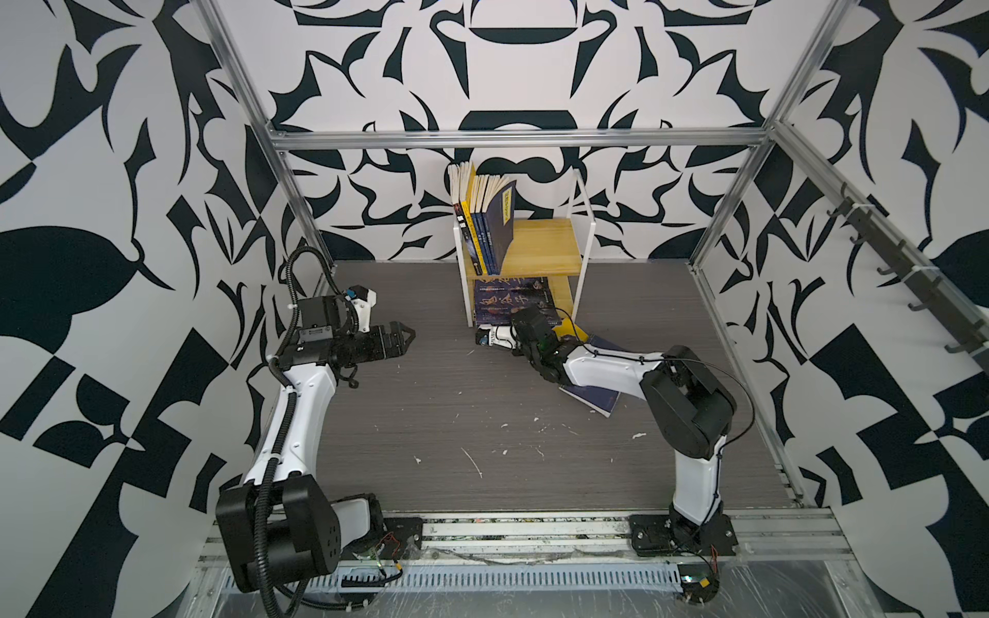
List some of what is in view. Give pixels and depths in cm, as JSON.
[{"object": "blue book", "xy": [485, 196], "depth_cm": 82.2}, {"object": "large yellow book", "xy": [466, 204], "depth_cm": 77.8}, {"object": "black standing book on shelf", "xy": [457, 190], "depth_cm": 79.2}]
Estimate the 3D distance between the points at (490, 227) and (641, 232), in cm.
60.7
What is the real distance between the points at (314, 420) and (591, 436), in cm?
61.5
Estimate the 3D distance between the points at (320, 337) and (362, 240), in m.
0.65
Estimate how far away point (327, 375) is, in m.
0.55
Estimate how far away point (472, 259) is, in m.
0.88
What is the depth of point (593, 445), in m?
0.88
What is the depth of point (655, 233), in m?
1.22
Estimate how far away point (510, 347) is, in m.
0.85
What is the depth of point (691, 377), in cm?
55.9
